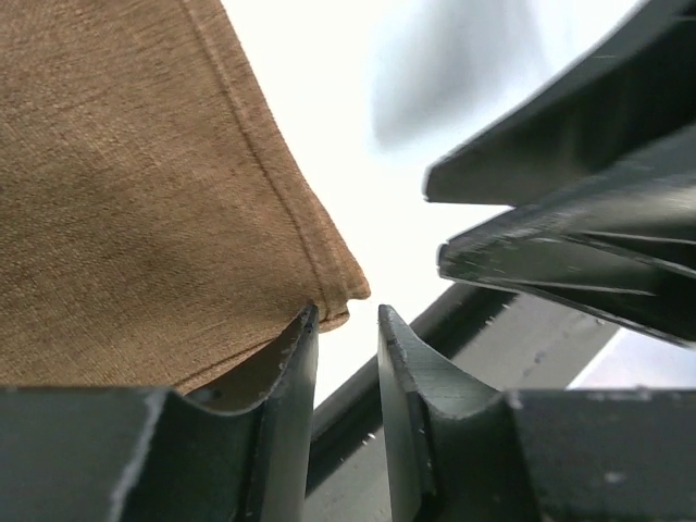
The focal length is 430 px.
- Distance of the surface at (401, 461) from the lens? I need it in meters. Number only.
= 0.080
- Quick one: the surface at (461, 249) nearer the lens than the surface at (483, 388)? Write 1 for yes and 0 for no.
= 0
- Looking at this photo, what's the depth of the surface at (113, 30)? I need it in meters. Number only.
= 0.103
